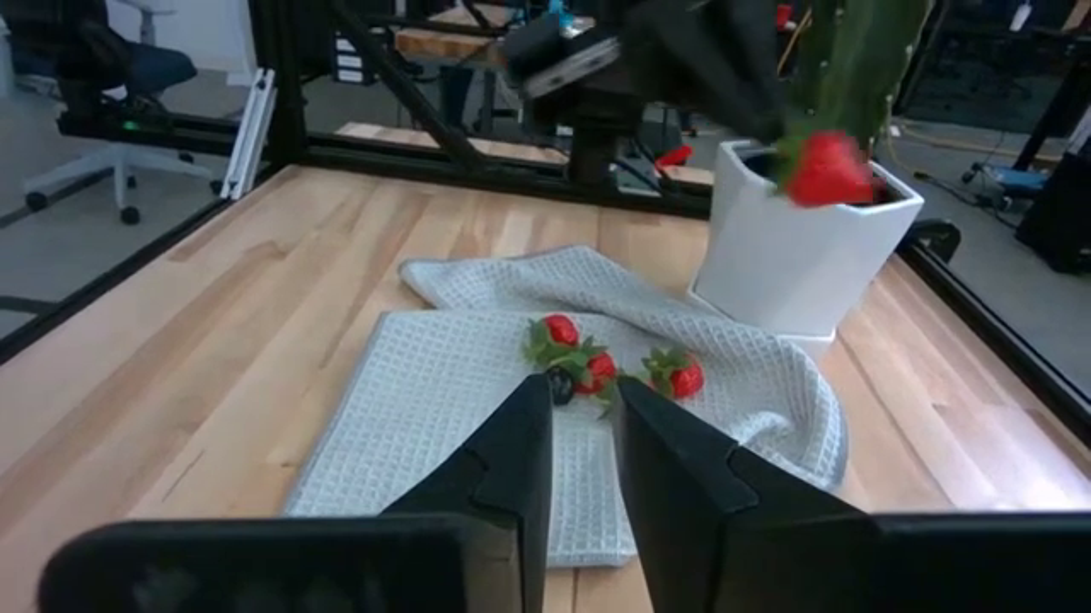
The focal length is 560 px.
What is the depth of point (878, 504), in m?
0.325
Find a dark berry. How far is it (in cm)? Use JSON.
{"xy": [563, 382], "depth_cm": 35.9}
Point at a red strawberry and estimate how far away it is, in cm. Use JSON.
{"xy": [831, 181], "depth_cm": 23.2}
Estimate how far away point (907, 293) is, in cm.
55.1
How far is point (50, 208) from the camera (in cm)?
218.0
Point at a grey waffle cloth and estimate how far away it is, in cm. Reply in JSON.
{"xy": [440, 368], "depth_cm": 37.7}
